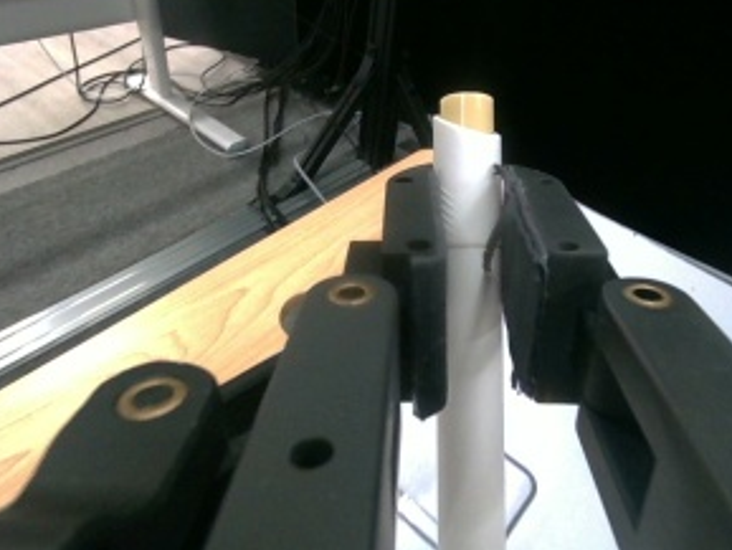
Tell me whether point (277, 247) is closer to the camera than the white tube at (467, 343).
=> no
